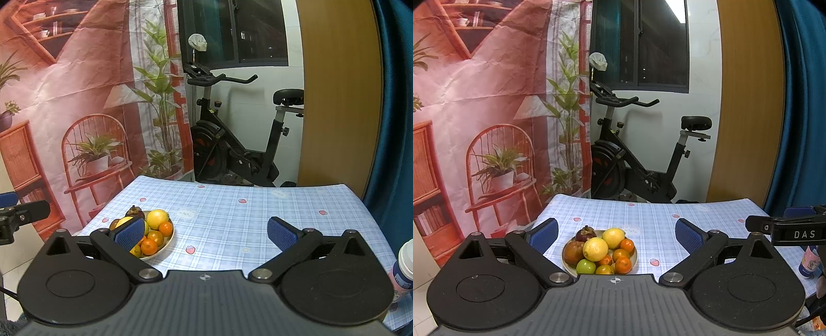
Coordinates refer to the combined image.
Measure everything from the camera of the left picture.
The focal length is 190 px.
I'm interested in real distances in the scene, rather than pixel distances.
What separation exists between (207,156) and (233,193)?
0.880m

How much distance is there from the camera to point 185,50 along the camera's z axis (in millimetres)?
1593

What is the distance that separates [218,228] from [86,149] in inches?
32.73

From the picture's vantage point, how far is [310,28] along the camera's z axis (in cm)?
47.7

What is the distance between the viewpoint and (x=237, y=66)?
1390 millimetres

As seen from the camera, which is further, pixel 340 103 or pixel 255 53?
pixel 255 53

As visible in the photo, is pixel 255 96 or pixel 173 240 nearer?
pixel 173 240

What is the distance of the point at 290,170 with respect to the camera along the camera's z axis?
4.598 ft

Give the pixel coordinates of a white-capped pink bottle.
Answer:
[403, 269]

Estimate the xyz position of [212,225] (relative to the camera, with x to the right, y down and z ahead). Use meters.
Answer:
(0.021, 0.152, 0.528)

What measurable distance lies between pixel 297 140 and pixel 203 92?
36.84 inches

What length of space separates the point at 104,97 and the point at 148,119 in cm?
33.2

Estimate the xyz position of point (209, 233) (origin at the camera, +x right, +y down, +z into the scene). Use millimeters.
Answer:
(11, 167, 499)

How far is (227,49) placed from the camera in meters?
1.481

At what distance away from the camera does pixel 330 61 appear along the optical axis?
491 millimetres

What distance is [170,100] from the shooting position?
48.36 inches

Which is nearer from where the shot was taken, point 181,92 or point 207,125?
point 181,92

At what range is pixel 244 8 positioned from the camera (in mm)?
1171
